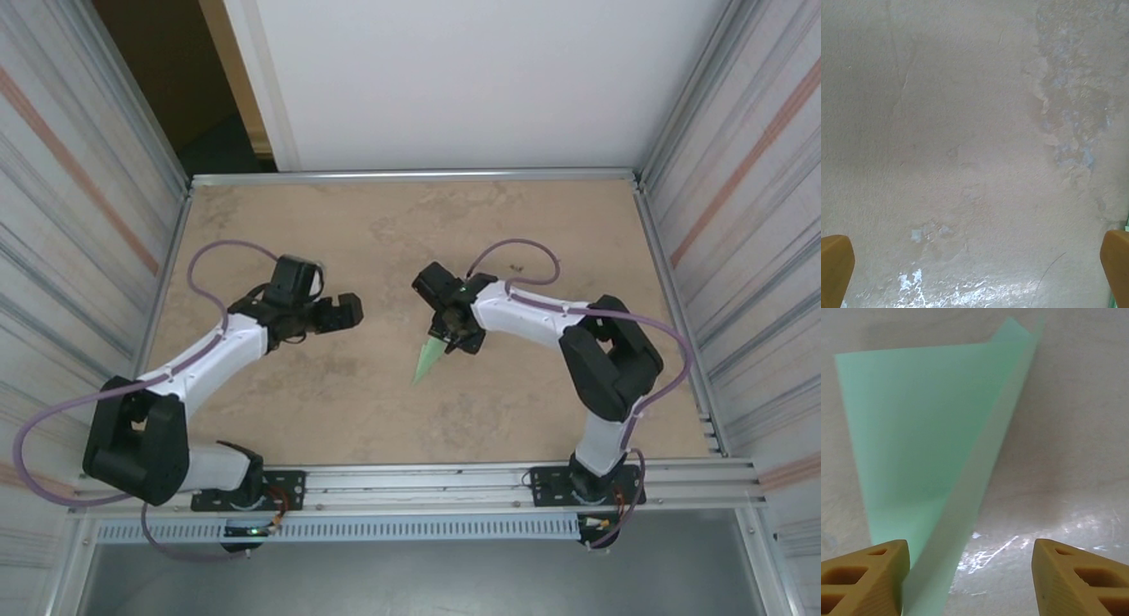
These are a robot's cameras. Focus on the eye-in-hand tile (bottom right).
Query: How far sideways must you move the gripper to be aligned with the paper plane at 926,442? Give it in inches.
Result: left by 0.8 in
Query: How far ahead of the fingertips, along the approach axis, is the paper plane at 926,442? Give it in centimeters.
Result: roughly 4.0 cm
